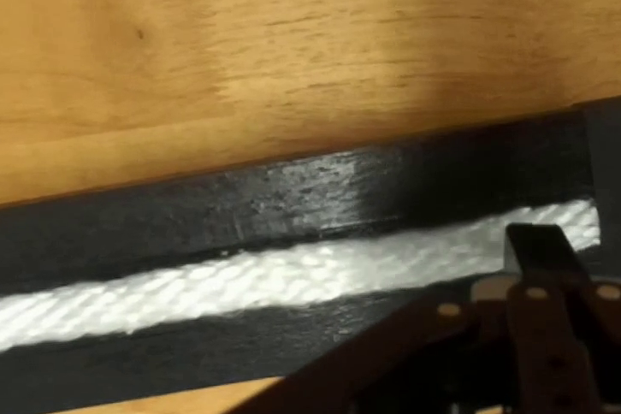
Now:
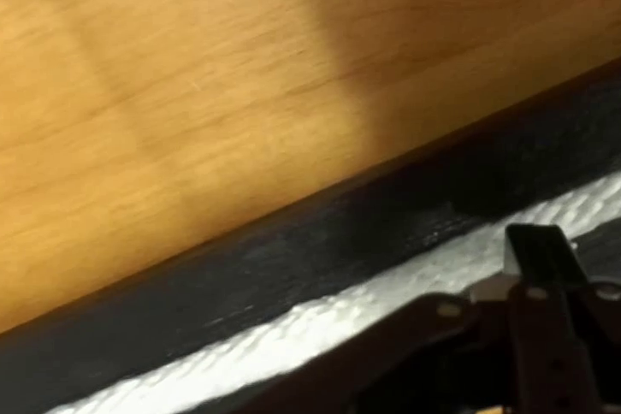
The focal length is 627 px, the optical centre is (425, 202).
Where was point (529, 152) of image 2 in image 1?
[85, 232]
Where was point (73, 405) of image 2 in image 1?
out of view
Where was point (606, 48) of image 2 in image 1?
[259, 158]
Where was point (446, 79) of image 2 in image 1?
[107, 148]
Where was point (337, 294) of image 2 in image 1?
out of view
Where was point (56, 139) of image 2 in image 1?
out of view
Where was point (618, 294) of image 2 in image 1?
on the gripper
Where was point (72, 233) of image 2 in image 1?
out of view
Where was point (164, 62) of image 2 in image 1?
out of view
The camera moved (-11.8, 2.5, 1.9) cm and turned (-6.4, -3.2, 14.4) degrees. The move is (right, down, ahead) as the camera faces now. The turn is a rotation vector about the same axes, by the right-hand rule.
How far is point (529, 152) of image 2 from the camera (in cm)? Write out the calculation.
Same point in image 1: (85, 232)
Lens distortion: small
Without the rotation = (85, 232) rotated by (6.4, 3.2, -14.4) degrees = (139, 239)
Shift in x = 139 - 529 = -390 px
Pixels from centre = 139 - 425 = -286 px
Depth = (focal length * move right - pixels from centre * move ahead) / shift = (627 * (-11.8) - (-286) * 1.9) / (-390) = (-7398.6 - (-543.4)) / (-390) = -6855.2 / (-390) = 17.6 cm
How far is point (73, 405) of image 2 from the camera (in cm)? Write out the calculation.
Same point in image 1: out of view, so can't triangulate
Depth by eye: about 20.0 cm
